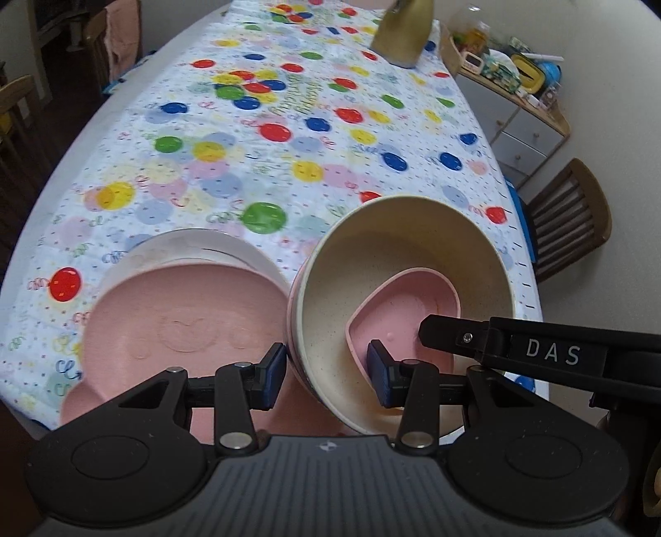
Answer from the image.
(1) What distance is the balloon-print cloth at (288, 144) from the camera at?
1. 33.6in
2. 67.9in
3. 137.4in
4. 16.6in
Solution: 4.
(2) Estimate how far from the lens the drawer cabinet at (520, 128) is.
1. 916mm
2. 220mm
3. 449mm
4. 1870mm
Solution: 1.
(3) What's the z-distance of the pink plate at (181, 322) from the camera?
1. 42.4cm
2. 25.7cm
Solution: 2.
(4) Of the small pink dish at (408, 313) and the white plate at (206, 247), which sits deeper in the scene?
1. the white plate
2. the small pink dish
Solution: 1.
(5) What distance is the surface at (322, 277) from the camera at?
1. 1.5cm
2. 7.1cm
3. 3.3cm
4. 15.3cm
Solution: 4.
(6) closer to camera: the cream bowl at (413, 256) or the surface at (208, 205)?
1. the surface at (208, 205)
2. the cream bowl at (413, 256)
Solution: 2.
